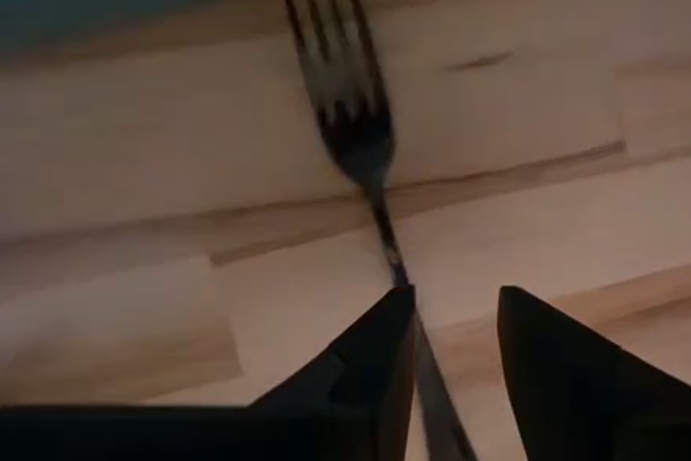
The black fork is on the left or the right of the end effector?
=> Left.
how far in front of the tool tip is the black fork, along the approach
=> Approximately 7.6 centimetres.
